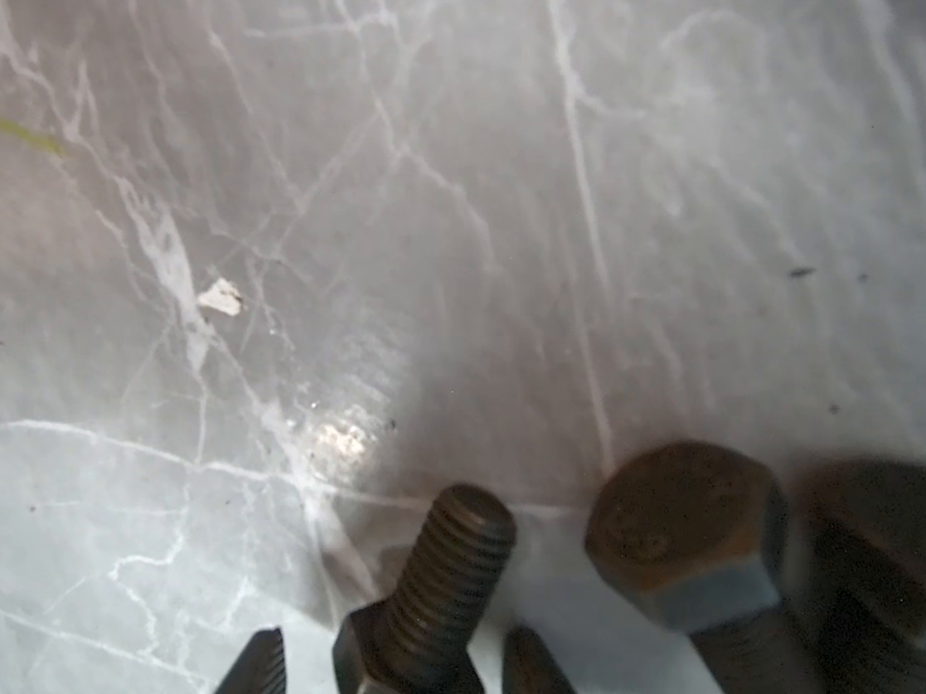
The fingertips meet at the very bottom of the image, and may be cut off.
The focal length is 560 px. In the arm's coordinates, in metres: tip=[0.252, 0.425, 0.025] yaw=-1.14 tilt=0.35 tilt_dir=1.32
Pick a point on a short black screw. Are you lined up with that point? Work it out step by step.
Short black screw: at (420, 634)
Where the gripper would land: (387, 659)
Gap right in the picture: about 0.007 m
Gap up in the picture: about 0.011 m
Picture right, in the arm's axes = (cos(yaw), sin(yaw)) = (cos(-1.14), sin(-1.14)) = (0.418, -0.909)
Picture up, in the arm's axes = (-sin(yaw), cos(yaw)) = (0.909, 0.418)
Move = gap right * picture right + gap up * picture up = 0.007 * (0.418, -0.909) + 0.011 * (0.909, 0.418) = (0.013, -0.002) m
Goal = tip + move = (0.252, 0.425) + (0.013, -0.002) = (0.265, 0.423) m
Distance to move = sqrt(0.013^2 + (-0.002)^2) = 0.013 m
Lined up (within 0.02 m)? 0.013 < 0.02, so yes
